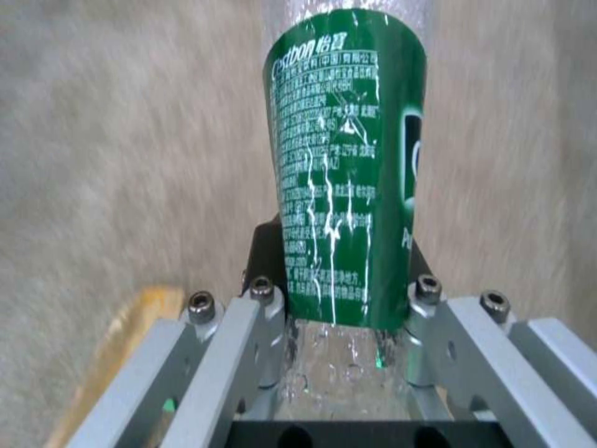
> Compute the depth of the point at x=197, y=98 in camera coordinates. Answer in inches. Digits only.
18.1
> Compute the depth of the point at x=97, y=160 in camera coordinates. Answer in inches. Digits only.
16.5
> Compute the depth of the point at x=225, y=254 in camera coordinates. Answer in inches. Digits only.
14.9
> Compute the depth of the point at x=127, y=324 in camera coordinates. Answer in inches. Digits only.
11.7
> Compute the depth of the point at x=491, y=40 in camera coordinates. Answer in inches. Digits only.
20.0
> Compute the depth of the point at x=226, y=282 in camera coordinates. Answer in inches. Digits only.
14.4
